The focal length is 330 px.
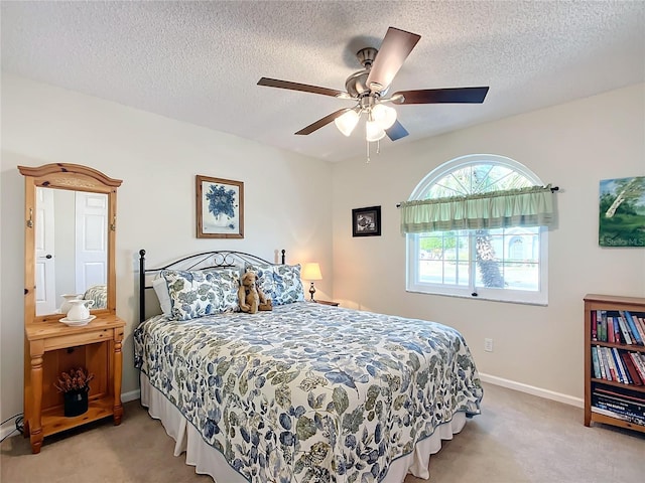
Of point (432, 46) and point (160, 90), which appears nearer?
point (432, 46)

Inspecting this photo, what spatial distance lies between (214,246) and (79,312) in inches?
53.1

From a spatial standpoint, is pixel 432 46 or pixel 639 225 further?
pixel 639 225

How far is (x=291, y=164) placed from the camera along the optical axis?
4211 mm

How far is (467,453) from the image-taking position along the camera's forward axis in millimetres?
2086

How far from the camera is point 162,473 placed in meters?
1.91

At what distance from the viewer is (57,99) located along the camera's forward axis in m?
2.52

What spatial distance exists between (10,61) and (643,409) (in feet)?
15.9

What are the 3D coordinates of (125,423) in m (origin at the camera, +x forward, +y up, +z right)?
(2.47, -1.36, -1.47)

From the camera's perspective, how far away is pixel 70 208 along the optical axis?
2.46 metres

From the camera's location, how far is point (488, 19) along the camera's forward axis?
176 centimetres

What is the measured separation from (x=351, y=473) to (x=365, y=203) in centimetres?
331

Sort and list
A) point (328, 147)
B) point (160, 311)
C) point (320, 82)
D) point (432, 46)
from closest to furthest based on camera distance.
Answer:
point (432, 46), point (320, 82), point (160, 311), point (328, 147)

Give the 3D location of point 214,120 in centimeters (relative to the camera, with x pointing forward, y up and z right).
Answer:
(318, 117, -104)

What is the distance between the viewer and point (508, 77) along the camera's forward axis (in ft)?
7.77

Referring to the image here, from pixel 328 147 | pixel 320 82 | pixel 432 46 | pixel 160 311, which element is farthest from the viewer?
pixel 328 147

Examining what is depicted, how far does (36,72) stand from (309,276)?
2.97 metres

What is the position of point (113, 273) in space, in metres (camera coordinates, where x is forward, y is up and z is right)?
(2.66, -0.26, -1.69)

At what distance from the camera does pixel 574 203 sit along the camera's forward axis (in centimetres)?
277

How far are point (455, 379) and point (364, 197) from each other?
2.59m

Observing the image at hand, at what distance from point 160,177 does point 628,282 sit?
399cm

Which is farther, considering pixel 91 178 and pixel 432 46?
pixel 91 178

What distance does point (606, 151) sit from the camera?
2623mm
